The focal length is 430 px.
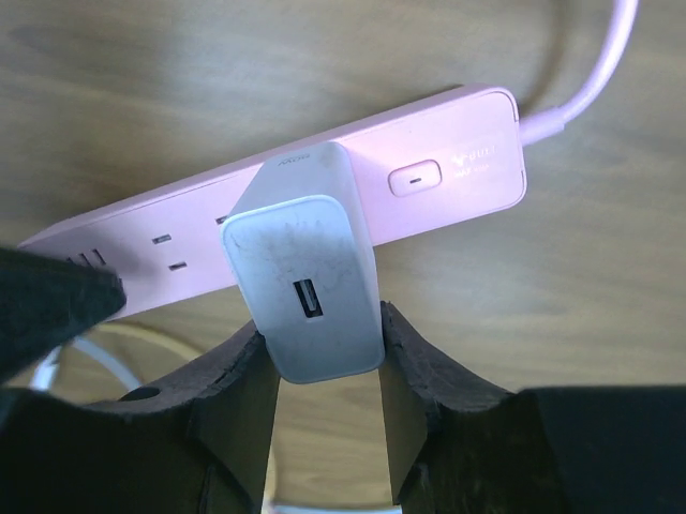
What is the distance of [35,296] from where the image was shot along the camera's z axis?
131 mm

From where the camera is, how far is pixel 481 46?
16.3cm

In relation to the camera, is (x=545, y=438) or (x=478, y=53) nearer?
(x=545, y=438)

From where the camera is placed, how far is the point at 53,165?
0.617ft

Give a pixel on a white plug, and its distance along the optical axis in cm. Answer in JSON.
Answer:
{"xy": [306, 268], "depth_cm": 10.4}

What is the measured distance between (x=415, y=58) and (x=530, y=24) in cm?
4.4

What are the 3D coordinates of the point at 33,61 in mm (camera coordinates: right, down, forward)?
(-129, -82, 173)

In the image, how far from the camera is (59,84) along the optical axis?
0.176 m

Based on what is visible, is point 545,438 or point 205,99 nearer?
point 545,438

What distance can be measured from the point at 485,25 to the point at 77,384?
266 mm

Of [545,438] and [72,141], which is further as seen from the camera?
[72,141]

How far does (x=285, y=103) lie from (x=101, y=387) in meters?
0.183

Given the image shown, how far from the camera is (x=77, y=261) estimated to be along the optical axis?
0.540 feet

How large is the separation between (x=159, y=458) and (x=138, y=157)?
164 millimetres

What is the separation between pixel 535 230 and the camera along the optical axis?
0.187m

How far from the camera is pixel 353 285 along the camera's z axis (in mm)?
106

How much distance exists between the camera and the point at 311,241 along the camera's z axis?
0.331 ft

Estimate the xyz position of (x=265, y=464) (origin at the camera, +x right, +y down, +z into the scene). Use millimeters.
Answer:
(-21, 53, 110)
